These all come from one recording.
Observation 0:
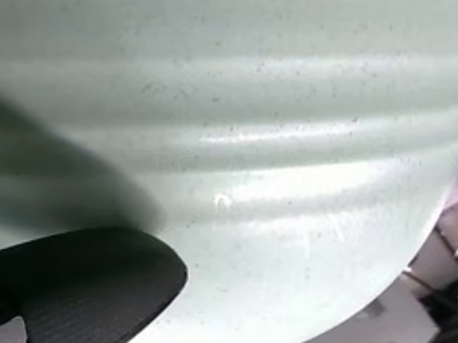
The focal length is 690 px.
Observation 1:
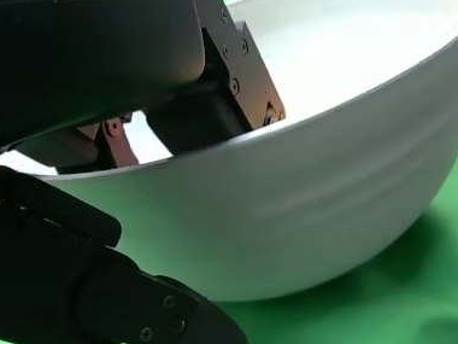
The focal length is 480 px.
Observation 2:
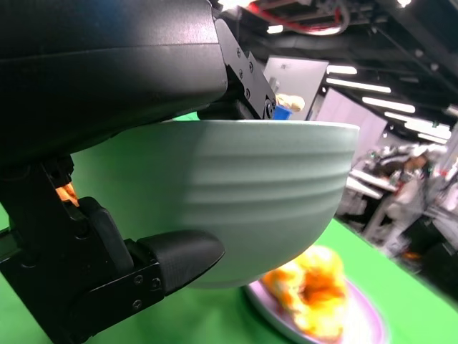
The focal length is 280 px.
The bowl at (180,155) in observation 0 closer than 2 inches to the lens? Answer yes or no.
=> No.
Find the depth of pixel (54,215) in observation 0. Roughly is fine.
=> About 4 inches from the camera.
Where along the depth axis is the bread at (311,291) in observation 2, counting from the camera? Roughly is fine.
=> Roughly 12 inches from the viewpoint.
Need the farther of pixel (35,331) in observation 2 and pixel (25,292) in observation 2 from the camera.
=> The farther one is pixel (35,331) in observation 2.
